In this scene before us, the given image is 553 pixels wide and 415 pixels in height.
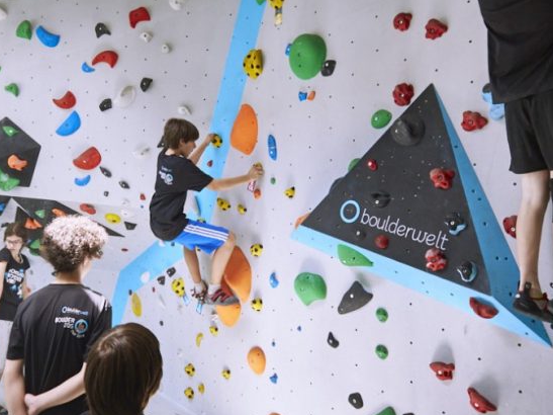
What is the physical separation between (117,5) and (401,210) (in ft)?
8.16

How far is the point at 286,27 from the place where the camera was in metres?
2.87

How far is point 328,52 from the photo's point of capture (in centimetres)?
263

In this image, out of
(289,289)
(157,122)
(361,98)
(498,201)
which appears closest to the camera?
(498,201)

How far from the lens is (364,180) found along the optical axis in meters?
2.44

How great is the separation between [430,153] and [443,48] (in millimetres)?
424

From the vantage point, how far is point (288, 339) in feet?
9.63

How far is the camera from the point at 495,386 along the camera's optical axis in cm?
207

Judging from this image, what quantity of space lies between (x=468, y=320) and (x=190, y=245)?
165 centimetres

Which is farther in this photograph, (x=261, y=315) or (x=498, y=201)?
(x=261, y=315)

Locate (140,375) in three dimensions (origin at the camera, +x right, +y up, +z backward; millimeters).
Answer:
(-312, -378, -1154)

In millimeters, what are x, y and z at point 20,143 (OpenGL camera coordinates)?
(-2006, 502, -3778)

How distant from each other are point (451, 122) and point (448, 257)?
21.0 inches

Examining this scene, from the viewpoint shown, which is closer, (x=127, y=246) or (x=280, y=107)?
(x=280, y=107)

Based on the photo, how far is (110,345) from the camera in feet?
3.76

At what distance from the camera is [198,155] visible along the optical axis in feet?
10.6

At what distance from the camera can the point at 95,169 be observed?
373 cm

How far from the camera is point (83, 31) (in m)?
3.53

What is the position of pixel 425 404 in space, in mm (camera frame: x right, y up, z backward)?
(598, -809, -2295)

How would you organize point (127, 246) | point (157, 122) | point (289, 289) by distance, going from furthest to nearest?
point (127, 246)
point (157, 122)
point (289, 289)

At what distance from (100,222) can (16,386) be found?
2.52 m

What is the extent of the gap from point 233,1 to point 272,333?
2061mm

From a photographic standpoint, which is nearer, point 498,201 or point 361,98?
point 498,201
